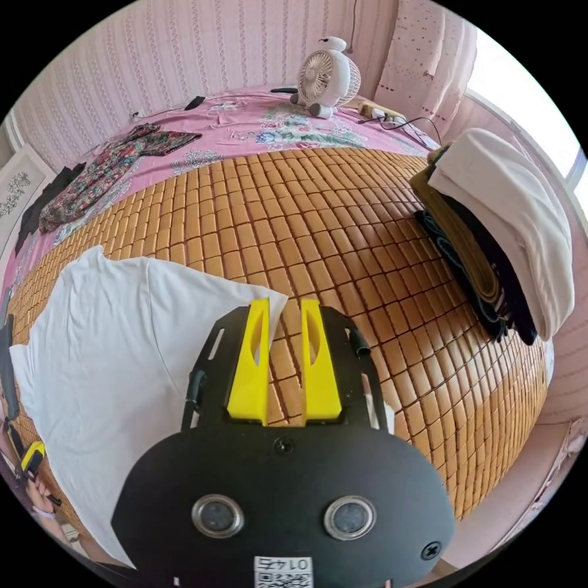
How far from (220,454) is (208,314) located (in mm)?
147

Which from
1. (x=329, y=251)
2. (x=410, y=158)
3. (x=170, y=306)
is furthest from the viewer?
(x=410, y=158)

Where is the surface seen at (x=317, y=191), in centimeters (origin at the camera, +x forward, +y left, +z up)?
(24.7, -3.5, 14.9)

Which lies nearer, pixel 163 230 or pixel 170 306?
pixel 170 306

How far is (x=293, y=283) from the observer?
18.8 centimetres

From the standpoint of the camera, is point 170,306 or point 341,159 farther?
point 341,159

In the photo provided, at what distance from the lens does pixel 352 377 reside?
0.068 meters

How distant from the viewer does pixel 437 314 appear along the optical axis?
0.185m

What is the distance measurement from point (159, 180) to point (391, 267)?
0.413 m

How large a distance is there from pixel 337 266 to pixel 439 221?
166 mm

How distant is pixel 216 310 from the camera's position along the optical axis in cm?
17.1

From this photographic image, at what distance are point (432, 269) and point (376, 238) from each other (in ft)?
0.293

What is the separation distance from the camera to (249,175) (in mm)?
257

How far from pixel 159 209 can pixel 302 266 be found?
24.1 centimetres

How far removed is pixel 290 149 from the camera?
0.297m

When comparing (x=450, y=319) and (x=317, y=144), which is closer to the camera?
(x=450, y=319)

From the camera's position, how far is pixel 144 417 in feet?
0.405

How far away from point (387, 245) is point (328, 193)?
0.111 m

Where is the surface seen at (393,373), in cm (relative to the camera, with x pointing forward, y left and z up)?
(15.8, -9.9, -7.7)

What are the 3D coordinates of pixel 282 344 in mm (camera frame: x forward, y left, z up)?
(164, 10, -46)

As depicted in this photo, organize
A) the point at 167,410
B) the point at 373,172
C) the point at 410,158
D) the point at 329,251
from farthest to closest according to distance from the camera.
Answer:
the point at 410,158 > the point at 373,172 > the point at 329,251 > the point at 167,410

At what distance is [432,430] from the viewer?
0.437 feet

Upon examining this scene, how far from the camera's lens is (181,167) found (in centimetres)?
27.2
